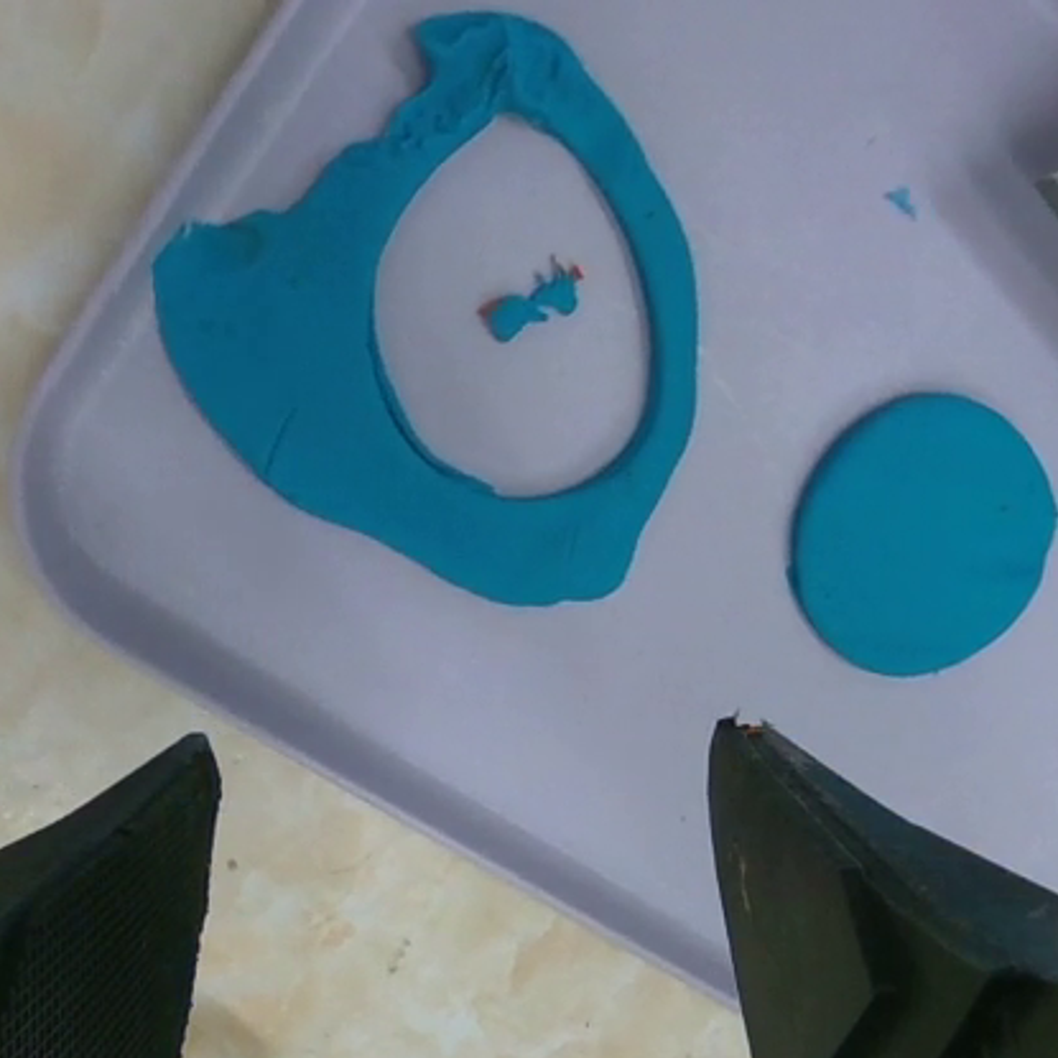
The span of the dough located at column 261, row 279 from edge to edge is 9.4 cm.
